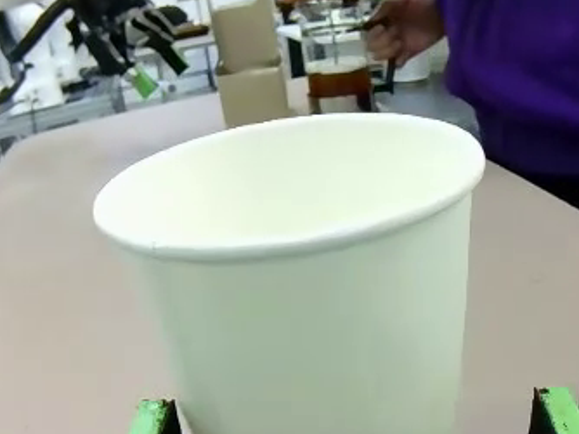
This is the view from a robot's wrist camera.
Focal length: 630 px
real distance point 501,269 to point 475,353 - 10 centimeters.
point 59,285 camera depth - 50 centimeters.
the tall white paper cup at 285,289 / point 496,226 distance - 41 centimeters.
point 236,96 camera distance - 79 centimeters.
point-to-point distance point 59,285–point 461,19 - 49 centimeters.
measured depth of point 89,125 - 112 centimeters.
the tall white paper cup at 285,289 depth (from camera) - 10 centimeters.
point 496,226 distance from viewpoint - 47 centimeters.
